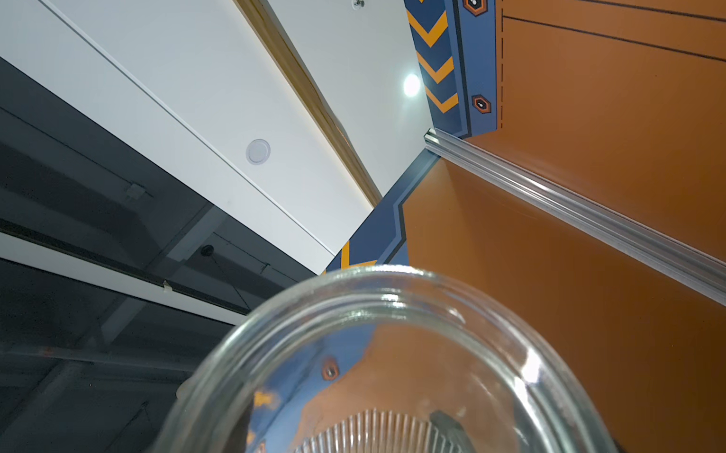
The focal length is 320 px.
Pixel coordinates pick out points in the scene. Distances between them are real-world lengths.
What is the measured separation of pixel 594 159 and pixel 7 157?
8.582ft

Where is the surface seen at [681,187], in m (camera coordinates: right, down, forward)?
(0.456, -0.052, 0.424)

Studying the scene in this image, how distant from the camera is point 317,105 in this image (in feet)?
5.938

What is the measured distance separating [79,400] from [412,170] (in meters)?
2.749

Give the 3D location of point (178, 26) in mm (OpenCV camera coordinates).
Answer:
(-697, -714, 1204)

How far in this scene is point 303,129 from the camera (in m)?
1.839

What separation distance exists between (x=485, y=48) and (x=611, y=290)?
1.474 feet

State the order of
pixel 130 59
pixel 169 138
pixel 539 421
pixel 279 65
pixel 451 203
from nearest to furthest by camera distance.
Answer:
pixel 539 421
pixel 451 203
pixel 130 59
pixel 169 138
pixel 279 65

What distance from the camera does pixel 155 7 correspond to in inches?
44.53

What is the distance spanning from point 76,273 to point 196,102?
82.8 centimetres

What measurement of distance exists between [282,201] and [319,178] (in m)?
0.281

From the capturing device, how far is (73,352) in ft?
6.395

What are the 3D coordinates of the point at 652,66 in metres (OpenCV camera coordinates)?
(0.334, -0.172, 0.333)

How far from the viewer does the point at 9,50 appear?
1004 millimetres

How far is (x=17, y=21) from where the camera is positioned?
3.199 ft

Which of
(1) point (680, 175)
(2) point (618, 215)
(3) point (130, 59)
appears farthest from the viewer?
(3) point (130, 59)

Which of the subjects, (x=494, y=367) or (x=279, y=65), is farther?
(x=279, y=65)

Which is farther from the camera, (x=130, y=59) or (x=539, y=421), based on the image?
(x=130, y=59)

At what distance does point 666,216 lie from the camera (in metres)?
0.483

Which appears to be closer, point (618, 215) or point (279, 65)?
point (618, 215)

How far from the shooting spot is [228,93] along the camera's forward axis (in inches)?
57.89

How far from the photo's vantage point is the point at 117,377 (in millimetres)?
2347

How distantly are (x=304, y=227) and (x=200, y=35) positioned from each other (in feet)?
4.289
